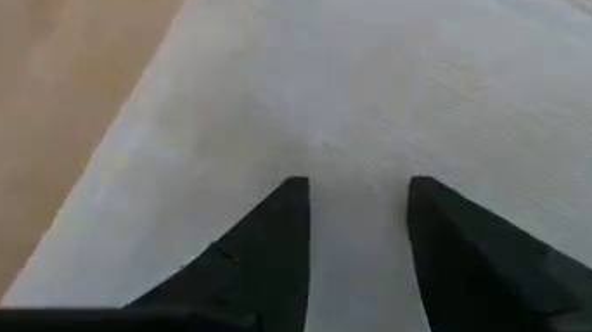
Between the surface at [272, 282] and the surface at [464, 187], the object deeper in the scene is the surface at [464, 187].
Between the surface at [556, 255] and the surface at [186, 172], the object deeper in the scene is the surface at [186, 172].
Going straight from the surface at [402, 201] to the surface at [272, 282] covers 5.2 centimetres.
The surface at [402, 201] sits 11.4 centimetres from the camera.
Measured from the camera, the surface at [30, 206] is 12.7 centimetres away.
